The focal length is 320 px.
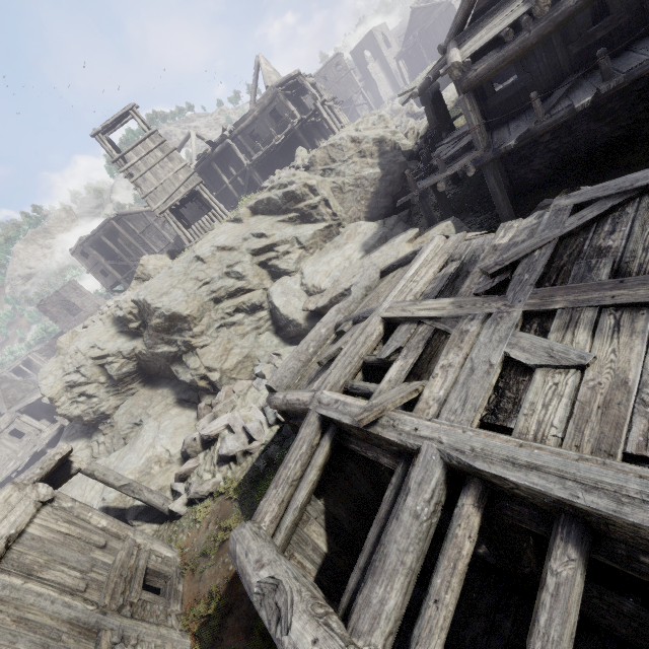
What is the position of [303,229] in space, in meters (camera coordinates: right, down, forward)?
(-1.07, -4.89, 16.72)

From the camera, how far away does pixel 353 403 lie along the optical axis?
4.64 metres

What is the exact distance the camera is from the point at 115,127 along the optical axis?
21.0 metres

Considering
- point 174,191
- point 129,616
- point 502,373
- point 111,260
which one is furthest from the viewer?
point 111,260

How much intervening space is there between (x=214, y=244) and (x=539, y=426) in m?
15.7

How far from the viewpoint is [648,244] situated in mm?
3758

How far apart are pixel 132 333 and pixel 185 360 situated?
383cm

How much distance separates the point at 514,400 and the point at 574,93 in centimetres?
1079

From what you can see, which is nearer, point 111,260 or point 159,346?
point 159,346

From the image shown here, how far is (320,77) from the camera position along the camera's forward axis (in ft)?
167

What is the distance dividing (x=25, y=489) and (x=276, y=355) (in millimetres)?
8153

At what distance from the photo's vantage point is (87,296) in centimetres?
4825

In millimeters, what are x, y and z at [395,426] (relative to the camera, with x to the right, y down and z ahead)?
(852, 1215, 3867)

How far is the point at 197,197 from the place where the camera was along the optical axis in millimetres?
24422

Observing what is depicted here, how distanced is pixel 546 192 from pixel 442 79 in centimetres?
3248

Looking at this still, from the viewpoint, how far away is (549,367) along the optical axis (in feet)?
10.8

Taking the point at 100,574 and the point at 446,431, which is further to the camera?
the point at 100,574

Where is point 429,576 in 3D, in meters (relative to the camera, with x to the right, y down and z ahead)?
(1.72, 4.12, 5.31)

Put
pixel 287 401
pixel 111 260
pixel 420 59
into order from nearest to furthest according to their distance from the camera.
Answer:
pixel 287 401 < pixel 111 260 < pixel 420 59

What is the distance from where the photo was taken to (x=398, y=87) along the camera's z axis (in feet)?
210

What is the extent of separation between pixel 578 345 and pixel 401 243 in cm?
866

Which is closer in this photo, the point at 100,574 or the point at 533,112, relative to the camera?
the point at 100,574

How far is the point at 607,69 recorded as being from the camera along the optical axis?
8344 mm
